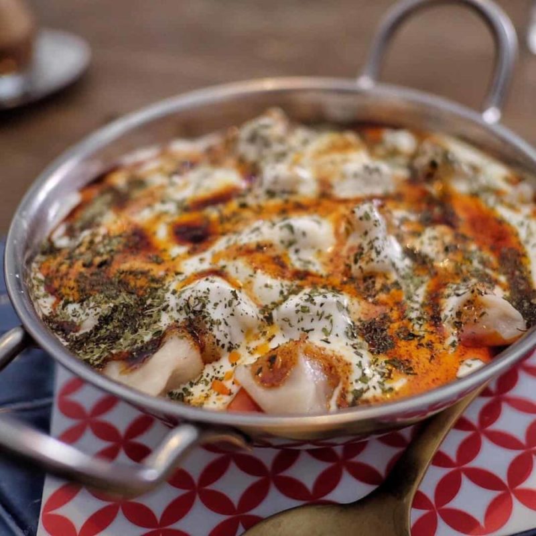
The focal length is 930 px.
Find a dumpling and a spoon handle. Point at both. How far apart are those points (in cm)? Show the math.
Dumpling: pixel (288, 380), depth ≈ 30.6 cm
Spoon handle: pixel (423, 451), depth ≈ 31.9 cm
Gap in the image plane ≈ 5.3 cm
Depth gap = 31.9 − 30.6 = 1.3 cm
Total distance = √(gap in the image plane² + depth gap²) = √(5.3² + 1.3²) = 5.5 cm
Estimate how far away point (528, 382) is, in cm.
35.2
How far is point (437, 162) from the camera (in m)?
0.402
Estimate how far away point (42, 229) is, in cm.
39.0
